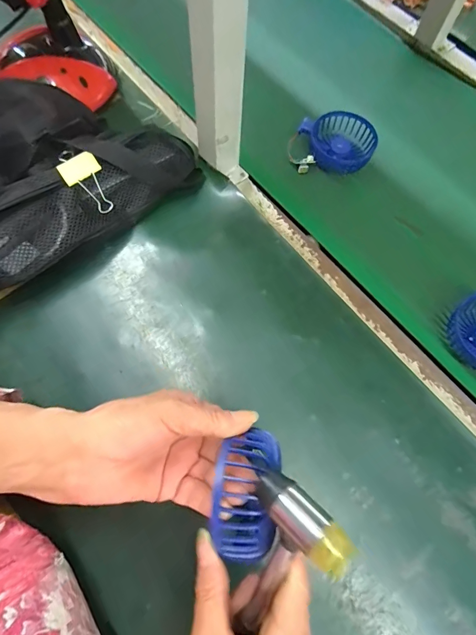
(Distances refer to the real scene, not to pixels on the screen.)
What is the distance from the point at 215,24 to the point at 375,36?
1.457ft

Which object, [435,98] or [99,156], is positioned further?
[435,98]

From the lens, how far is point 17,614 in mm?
214

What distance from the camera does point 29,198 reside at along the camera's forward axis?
358mm

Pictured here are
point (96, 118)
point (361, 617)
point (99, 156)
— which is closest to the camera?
point (361, 617)

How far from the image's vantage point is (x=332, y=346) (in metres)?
0.38

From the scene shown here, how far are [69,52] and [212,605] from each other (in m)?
0.61

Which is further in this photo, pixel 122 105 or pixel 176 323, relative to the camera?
pixel 122 105

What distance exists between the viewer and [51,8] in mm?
427

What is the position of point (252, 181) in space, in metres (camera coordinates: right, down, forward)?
(0.019, -0.178, 0.455)

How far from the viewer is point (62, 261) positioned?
0.40m

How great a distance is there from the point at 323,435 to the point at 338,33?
665 mm

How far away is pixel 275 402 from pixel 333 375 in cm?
6.8

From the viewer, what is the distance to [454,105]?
1.914ft

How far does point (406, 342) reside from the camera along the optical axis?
1.294 feet

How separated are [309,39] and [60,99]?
0.45m

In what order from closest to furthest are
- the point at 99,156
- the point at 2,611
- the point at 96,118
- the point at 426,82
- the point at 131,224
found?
the point at 2,611, the point at 99,156, the point at 131,224, the point at 96,118, the point at 426,82

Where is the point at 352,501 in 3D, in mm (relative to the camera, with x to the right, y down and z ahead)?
(110, 177, 333)

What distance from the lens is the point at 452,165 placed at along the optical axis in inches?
24.01

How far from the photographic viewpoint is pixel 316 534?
0.18 m

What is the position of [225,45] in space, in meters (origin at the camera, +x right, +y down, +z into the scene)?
(-0.011, -0.251, 0.322)

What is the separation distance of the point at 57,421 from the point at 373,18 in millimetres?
751

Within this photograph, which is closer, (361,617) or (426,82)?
(361,617)
